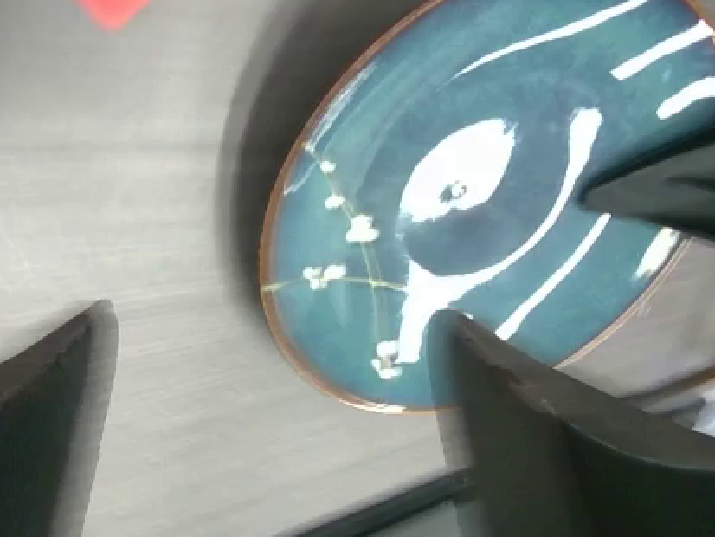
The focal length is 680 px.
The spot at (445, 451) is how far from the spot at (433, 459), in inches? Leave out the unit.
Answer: 0.4
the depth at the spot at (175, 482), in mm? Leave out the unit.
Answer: 313
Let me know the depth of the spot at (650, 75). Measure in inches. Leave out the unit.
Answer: 11.4
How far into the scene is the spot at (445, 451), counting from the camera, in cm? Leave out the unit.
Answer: 46.2
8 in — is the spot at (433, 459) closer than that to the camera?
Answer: no
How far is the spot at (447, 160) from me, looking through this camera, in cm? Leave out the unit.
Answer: 29.1
